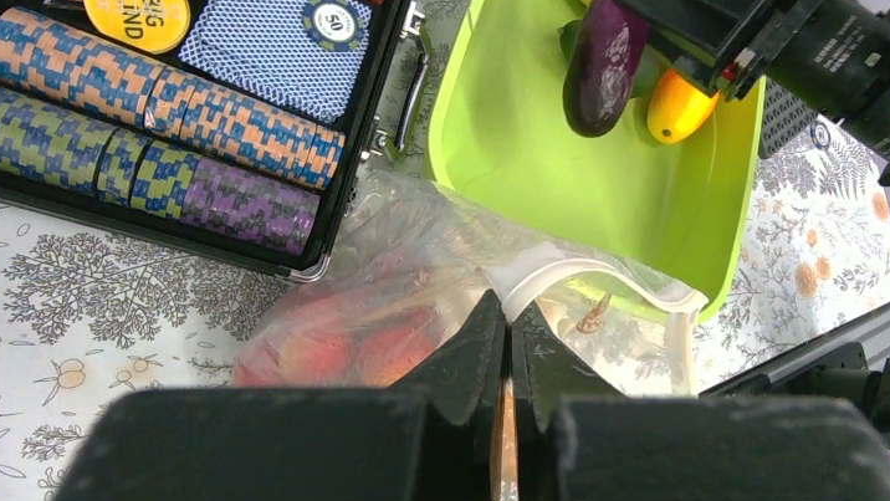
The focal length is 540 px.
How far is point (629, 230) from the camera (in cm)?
49.0
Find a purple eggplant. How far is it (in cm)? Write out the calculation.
Location: (613, 34)
Endpoints: (583, 20), (646, 40)
Apparent span = sqrt((646 - 583)**2 + (40 - 20)**2) = 66 px
Real span ~ 4.0 cm
Depth = focal length * real span / apparent span = 540 * 4.0 / 66 = 32.7 cm
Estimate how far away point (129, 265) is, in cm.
30.3
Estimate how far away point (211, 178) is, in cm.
28.9
